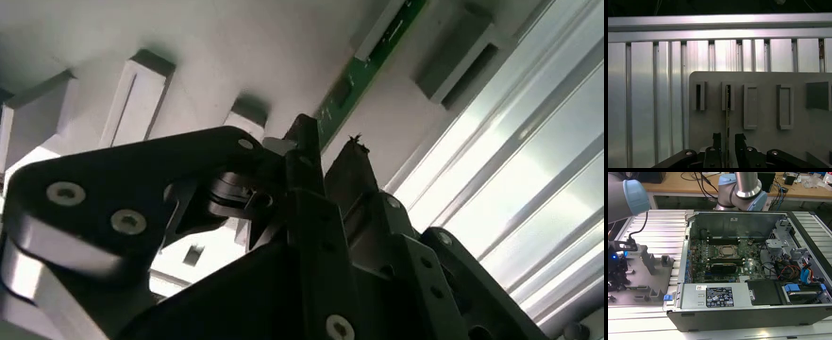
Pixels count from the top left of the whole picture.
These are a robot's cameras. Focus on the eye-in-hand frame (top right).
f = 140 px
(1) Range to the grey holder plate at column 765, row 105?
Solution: 18.6 centimeters.
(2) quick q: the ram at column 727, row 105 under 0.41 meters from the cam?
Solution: Yes.
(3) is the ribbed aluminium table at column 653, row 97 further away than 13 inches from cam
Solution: No.
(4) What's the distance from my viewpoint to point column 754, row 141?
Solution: 18.5 centimeters.
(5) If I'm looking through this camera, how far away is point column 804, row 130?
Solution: 18.6 centimeters.
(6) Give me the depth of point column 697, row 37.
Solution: 19.7 centimeters.
